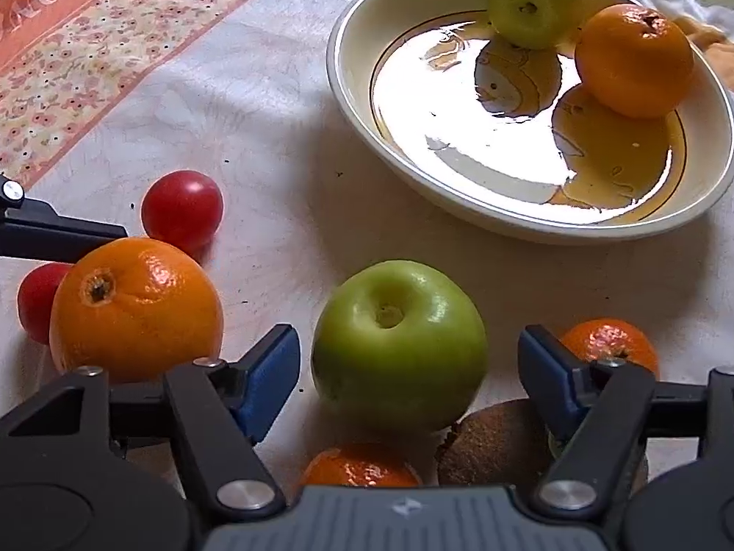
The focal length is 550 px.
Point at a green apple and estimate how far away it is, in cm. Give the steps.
Pixel: (398, 356)
Endpoints: (313, 346), (486, 346)
Size in pixels = 486 − 313 = 173 px
Physical size ≈ 4.2 cm
Distance from the camera = focal length × physical size / size in pixels = 550 × 4.2 / 173 = 13.4 cm
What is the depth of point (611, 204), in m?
0.226
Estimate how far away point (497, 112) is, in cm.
25.8
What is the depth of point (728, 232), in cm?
22.8
